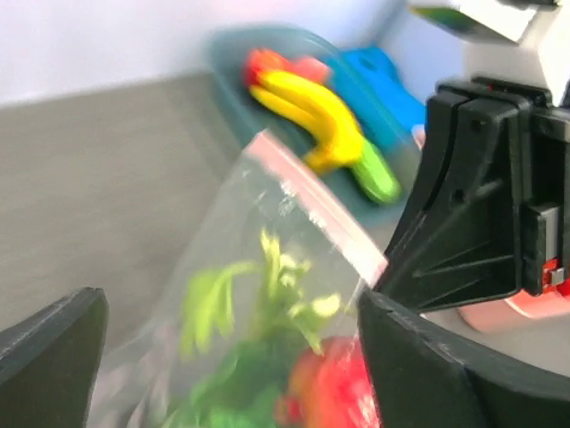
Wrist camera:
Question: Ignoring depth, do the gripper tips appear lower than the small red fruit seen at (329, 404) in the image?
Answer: No.

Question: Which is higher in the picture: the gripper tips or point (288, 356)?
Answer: The gripper tips are higher in the picture.

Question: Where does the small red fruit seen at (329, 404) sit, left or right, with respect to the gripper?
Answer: Right for the small red fruit seen at (329, 404).

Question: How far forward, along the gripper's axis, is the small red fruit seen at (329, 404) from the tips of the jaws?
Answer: 1.2 centimetres.

